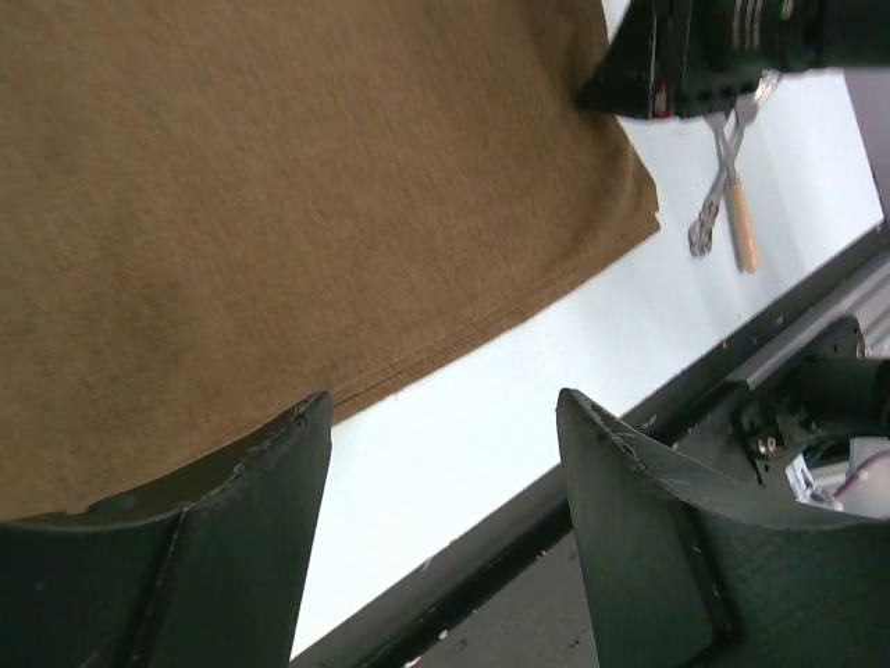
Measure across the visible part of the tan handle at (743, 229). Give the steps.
True span ~ 7.4 cm
Opposite edges: (734, 183), (752, 273)
Span in the image = sqrt((752 - 734)**2 + (273 - 183)**2) = 92 px
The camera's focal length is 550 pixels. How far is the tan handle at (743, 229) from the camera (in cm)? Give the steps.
Distance from the camera = focal length * true span / span in the image = 550 * 7.4 / 92 = 44.2 cm
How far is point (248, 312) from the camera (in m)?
0.261
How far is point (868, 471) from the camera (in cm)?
51.3
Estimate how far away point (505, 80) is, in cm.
34.3
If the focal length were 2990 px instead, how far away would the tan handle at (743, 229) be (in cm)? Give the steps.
Distance from the camera = focal length * true span / span in the image = 2990 * 7.4 / 92 = 240.5 cm
